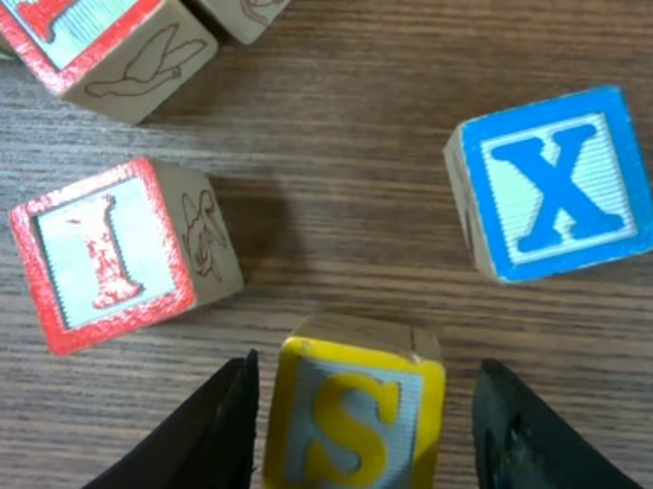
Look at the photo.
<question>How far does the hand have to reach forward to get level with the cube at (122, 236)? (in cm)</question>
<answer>1.6</answer>
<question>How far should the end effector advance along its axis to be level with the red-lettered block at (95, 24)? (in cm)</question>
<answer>3.4</answer>
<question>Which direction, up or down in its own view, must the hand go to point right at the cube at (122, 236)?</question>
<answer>up</answer>
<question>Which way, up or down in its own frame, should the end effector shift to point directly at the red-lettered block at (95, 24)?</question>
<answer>up</answer>
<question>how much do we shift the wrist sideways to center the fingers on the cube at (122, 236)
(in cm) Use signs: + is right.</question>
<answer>-4.5</answer>
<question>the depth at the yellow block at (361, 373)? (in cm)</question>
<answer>9.8</answer>
